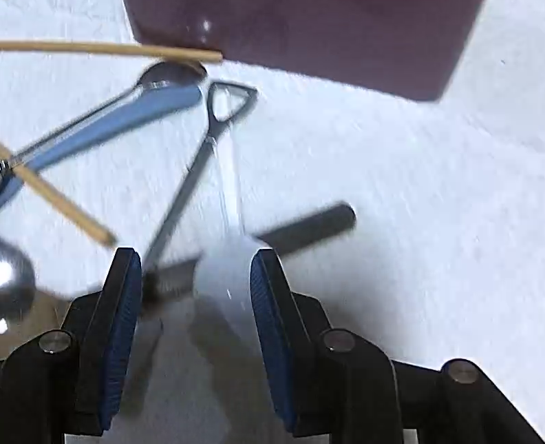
From where the picture was taken, the surface at 509,358 is about 144 mm away.
From where the picture was taken, the surface at 180,350 is about 142 mm away.
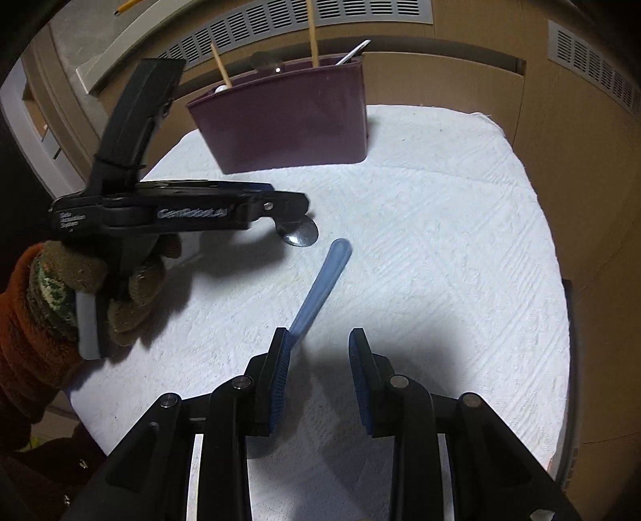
From where the picture was taken, the surface at 402,346 is about 130 mm away.
From where the picture was taken, the surface at 443,200 is about 183 mm away.
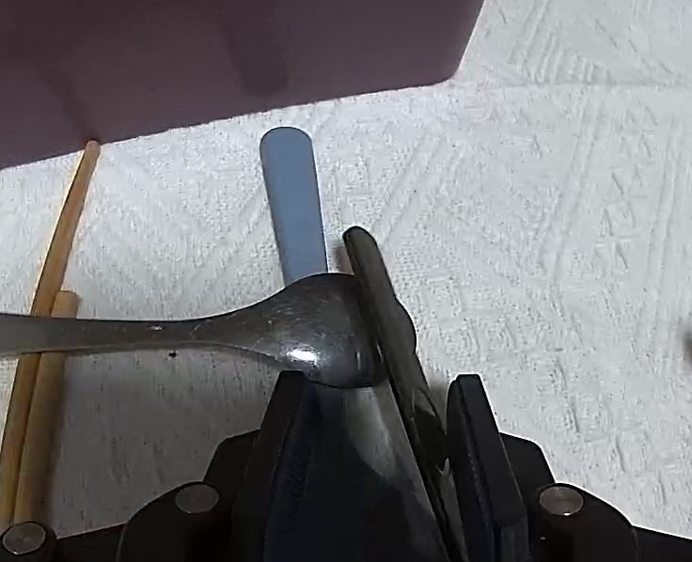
From where the picture was taken, the surface at 545,385 is about 140 mm away.
From where the picture was taken, the surface at 331,179 is about 161 mm away.
